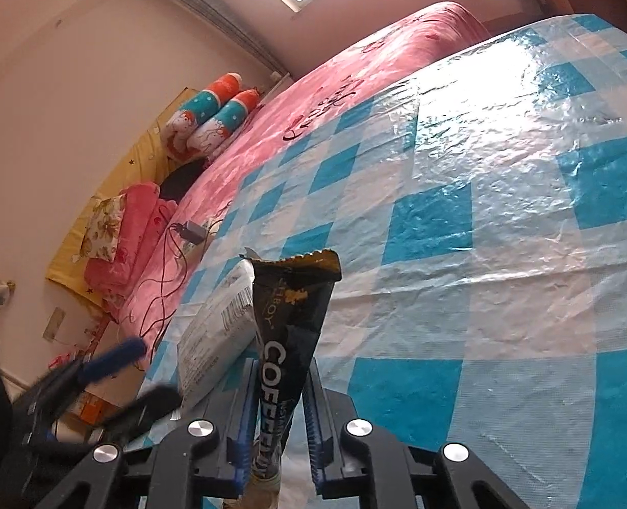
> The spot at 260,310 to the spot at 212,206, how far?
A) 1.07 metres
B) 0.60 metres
A) 1.07 metres
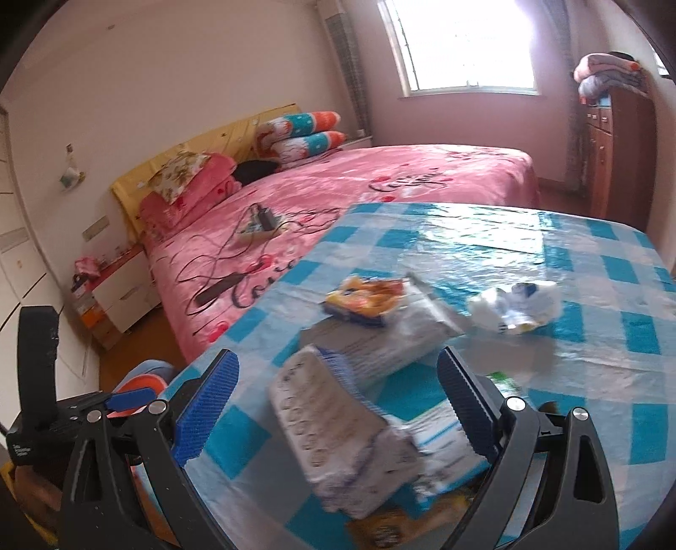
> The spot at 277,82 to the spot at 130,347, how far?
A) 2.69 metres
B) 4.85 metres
A) 2.69 metres
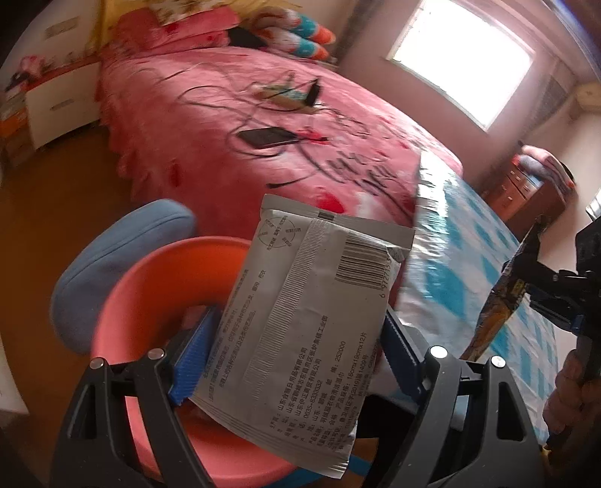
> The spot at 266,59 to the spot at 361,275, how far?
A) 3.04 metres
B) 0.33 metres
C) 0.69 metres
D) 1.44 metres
D) 1.44 metres
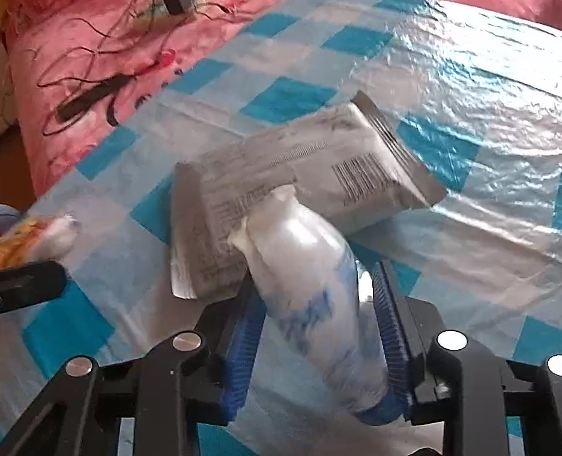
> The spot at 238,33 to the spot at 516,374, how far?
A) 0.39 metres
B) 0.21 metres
A) 0.39 metres
